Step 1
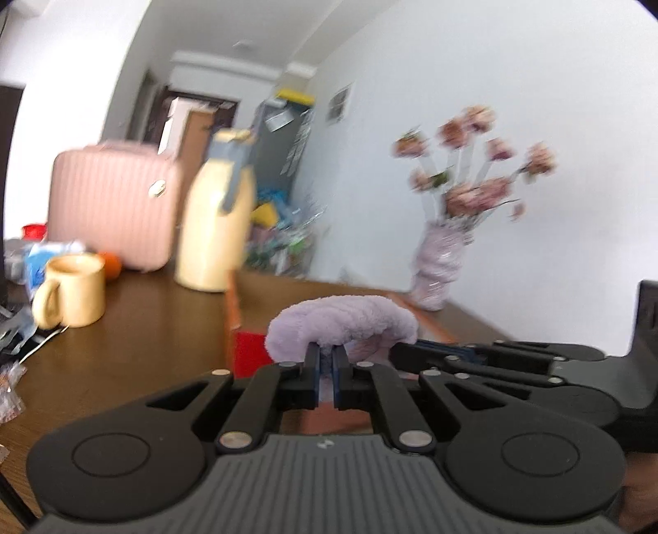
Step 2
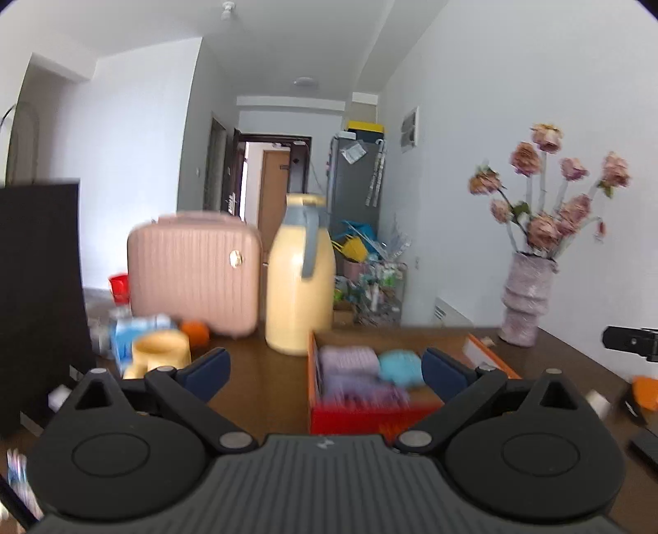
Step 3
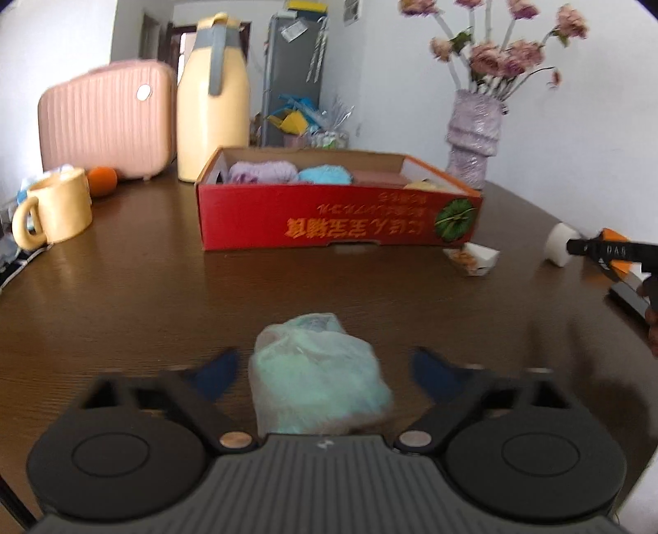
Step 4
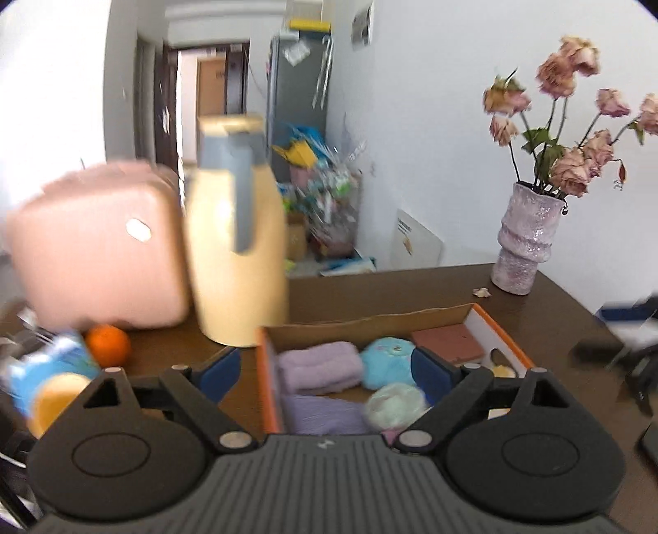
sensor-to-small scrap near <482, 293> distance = 23.4 in
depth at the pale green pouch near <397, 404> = 11.0 in
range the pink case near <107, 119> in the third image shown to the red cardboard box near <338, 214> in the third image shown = 19.1 in
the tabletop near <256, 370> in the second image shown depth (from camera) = 20.6 in
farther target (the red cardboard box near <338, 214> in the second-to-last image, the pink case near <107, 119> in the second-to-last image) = The pink case
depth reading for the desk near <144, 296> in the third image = 8.9 in
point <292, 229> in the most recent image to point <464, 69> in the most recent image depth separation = 48.2 in
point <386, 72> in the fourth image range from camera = 58.8 in
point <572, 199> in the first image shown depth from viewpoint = 24.0 in
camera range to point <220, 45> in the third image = 13.8 in
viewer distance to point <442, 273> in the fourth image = 26.1 in
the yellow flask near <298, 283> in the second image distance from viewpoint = 22.5 in
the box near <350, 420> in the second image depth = 13.4 in
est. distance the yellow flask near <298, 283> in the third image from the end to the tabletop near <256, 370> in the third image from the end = 7.0 in
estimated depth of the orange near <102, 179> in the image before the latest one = 16.1 in
